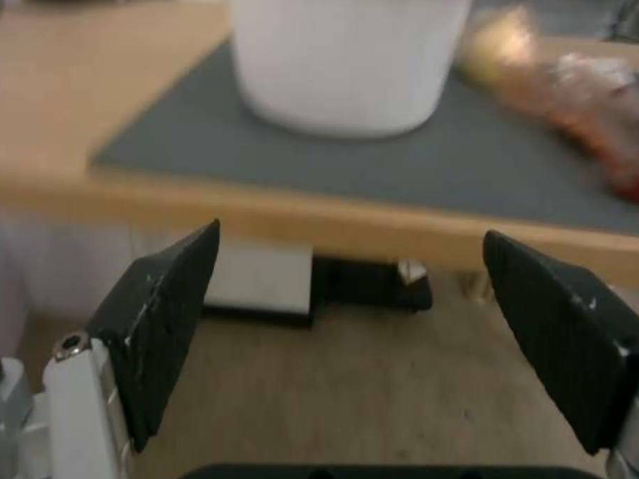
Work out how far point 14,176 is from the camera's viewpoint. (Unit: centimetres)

approximately 22.7 centimetres

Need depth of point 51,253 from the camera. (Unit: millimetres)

approximately 1040 millimetres

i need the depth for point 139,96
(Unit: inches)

approximately 12.5 inches

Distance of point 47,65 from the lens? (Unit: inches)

approximately 14.3 inches

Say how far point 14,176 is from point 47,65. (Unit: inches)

approximately 7.6 inches

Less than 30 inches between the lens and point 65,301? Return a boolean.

false

